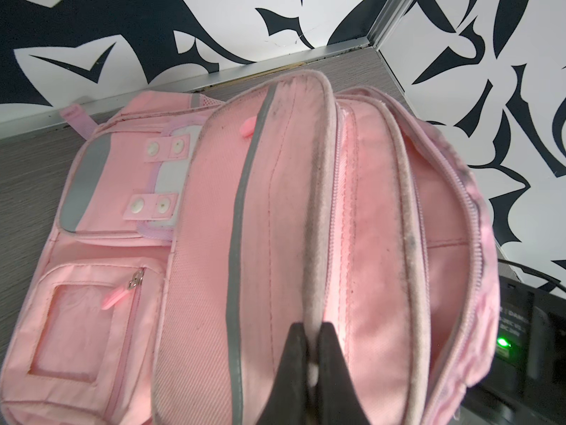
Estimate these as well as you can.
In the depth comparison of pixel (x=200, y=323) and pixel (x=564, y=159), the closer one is pixel (x=200, y=323).
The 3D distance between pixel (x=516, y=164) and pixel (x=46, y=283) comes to 757 mm.
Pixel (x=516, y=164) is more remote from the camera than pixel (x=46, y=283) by 178 mm.
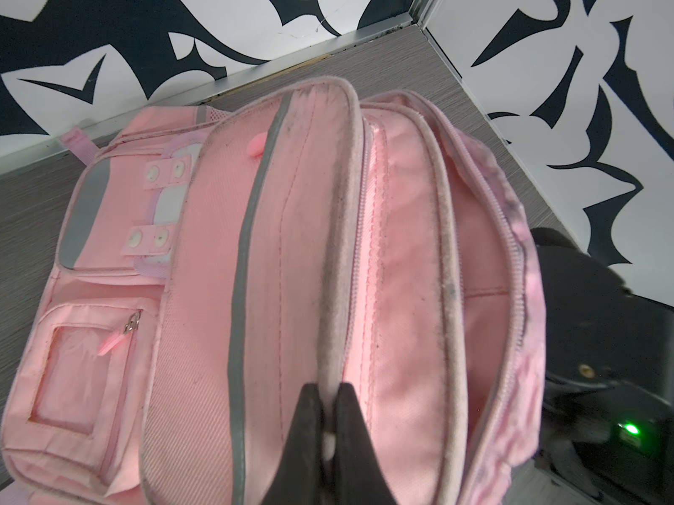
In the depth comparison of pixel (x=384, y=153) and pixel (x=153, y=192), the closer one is pixel (x=384, y=153).
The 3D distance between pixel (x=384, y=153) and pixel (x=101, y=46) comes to 380 mm.
